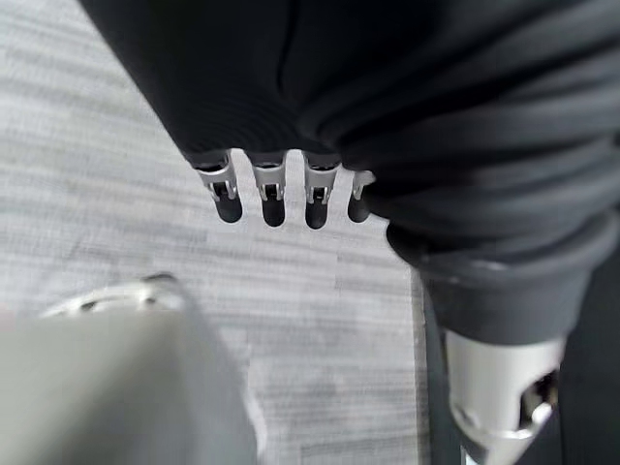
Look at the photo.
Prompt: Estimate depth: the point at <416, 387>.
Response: 32.1 inches

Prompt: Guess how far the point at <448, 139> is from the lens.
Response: 2.1 inches

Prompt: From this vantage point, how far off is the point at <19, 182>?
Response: 20.3 inches

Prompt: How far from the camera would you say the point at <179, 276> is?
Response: 23.6 inches

